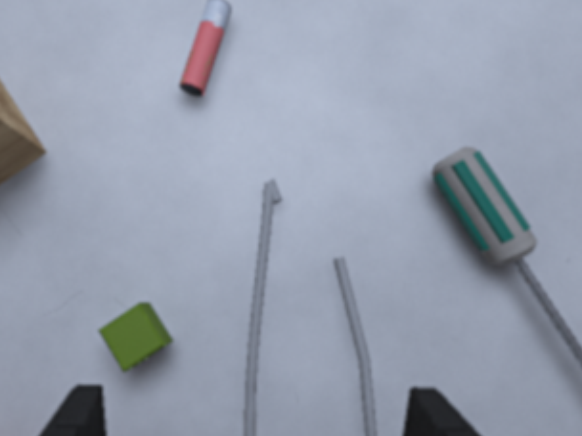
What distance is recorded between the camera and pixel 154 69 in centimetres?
24.5

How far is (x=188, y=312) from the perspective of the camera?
0.726 ft

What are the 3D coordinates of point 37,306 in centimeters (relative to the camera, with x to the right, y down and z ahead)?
(-13.6, 4.8, 21.5)

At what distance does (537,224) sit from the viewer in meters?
0.24

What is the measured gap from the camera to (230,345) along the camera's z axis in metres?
0.22

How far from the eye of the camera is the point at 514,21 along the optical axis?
264 millimetres

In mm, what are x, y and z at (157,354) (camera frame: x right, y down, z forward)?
(-69, 71, 216)

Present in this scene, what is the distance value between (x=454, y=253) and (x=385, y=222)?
1.46 inches

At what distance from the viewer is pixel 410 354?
0.744 feet

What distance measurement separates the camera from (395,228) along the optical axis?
0.24m

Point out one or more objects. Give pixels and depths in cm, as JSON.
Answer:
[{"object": "screwdriver", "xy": [506, 239], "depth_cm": 21.8}, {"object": "block", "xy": [134, 335], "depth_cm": 19.4}, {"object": "battery", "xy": [205, 46], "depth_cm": 23.4}]

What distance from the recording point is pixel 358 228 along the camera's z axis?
0.777 ft
